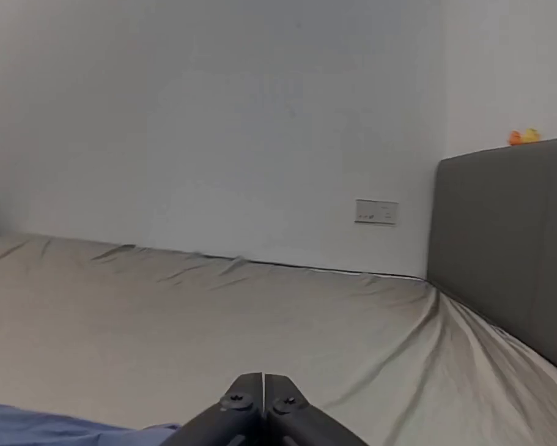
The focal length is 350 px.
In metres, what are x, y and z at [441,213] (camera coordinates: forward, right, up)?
(1.258, 0.635, 0.038)

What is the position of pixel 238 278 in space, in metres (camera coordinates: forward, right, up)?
(1.173, -0.136, -0.189)

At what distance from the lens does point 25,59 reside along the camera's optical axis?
1.372m

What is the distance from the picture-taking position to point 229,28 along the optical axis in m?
1.348

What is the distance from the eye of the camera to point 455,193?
1.154 meters

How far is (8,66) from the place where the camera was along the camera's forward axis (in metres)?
1.378

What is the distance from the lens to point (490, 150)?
3.041 ft

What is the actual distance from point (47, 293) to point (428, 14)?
71.35 inches

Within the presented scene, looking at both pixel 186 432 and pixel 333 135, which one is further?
pixel 333 135

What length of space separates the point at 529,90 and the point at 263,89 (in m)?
0.994

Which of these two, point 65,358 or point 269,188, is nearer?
point 65,358

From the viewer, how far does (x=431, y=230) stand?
53.85 inches

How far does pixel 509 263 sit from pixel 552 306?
0.677 feet

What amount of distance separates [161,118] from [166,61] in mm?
264

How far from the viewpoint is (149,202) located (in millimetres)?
1436

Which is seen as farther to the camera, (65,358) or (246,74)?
(246,74)

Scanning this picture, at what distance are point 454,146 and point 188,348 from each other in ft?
4.057

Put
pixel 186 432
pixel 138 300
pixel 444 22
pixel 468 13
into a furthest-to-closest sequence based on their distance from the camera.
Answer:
1. pixel 444 22
2. pixel 468 13
3. pixel 138 300
4. pixel 186 432

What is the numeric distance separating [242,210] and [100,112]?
2.624ft

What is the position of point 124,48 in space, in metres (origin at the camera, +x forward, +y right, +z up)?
(1.364, -0.699, 0.810)

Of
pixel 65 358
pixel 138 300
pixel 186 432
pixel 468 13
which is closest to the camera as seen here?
pixel 186 432

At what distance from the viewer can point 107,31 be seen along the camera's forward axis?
4.448 ft

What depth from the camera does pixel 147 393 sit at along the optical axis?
46.3cm
